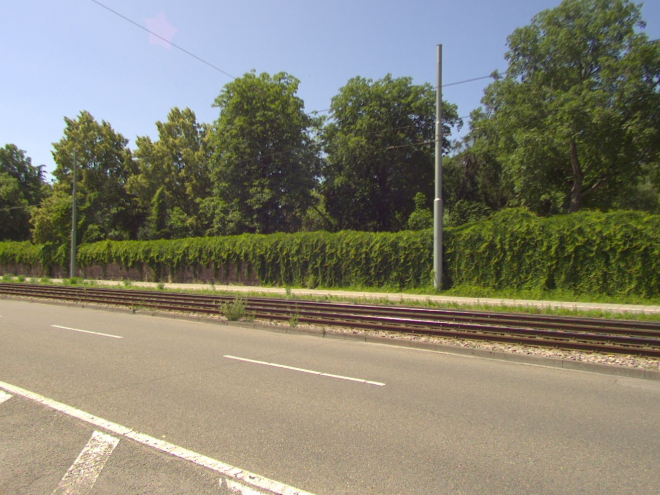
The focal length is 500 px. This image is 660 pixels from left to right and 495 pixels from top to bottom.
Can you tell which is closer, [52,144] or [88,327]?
[88,327]

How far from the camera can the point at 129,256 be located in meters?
35.0

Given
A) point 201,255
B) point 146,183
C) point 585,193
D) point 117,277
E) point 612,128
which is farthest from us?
point 146,183

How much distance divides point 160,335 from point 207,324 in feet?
8.08

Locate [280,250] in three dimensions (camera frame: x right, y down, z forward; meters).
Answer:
(-2.73, 0.18, 26.92)

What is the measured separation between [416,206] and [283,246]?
10402 mm

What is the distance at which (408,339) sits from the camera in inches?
382

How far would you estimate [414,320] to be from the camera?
1425 cm

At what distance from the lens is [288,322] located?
12986 mm

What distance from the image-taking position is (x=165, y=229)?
120 feet

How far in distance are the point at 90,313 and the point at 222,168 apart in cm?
1859

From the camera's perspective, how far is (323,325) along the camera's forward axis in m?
12.4

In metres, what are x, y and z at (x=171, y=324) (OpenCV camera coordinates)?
(-4.03, 1.91, 12.21)

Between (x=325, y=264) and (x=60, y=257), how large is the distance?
28142 millimetres

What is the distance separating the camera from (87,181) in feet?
141

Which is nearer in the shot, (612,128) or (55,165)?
(612,128)

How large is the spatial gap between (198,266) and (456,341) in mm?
24662

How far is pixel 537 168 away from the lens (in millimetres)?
23945

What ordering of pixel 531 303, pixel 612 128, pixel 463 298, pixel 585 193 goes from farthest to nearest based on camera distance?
pixel 585 193, pixel 612 128, pixel 463 298, pixel 531 303

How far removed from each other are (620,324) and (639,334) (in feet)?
5.25

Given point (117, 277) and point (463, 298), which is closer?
point (463, 298)

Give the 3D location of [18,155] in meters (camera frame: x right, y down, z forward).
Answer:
(-45.08, -13.04, 67.31)

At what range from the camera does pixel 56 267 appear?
4181 cm
